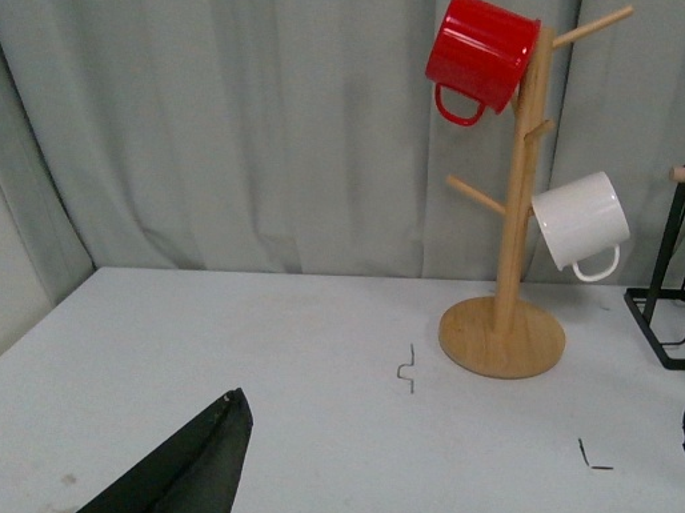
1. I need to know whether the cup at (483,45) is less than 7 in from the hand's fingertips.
No.
